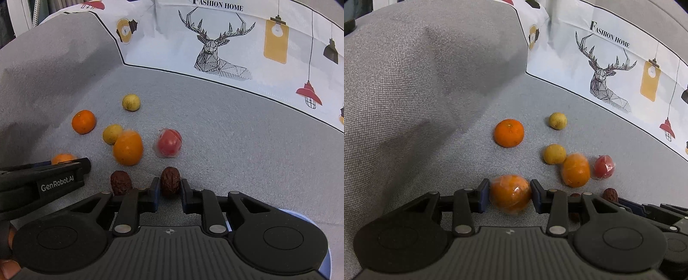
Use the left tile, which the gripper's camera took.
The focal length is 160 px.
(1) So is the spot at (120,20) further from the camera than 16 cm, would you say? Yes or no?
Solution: yes
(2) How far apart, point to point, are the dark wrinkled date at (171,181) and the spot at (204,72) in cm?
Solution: 24.4
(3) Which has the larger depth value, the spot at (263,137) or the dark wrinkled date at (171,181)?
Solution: spot at (263,137)
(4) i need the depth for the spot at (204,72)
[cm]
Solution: 29.5
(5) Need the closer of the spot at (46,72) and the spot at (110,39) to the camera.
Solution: spot at (46,72)
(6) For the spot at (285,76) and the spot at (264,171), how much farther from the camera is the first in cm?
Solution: 9.4
